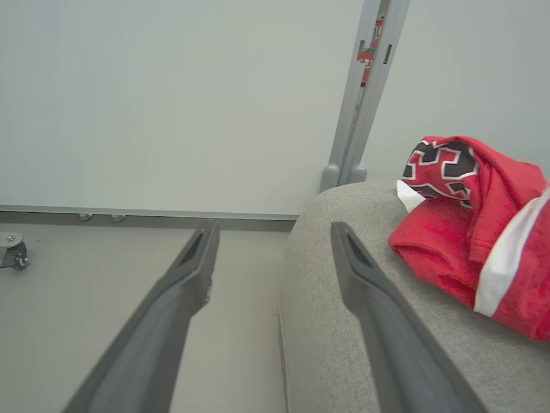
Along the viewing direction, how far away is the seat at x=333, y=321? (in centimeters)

27.3 cm.

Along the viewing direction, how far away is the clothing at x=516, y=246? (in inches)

7.8 in.

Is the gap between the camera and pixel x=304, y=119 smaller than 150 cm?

Yes.

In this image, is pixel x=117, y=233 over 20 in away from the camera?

Yes.

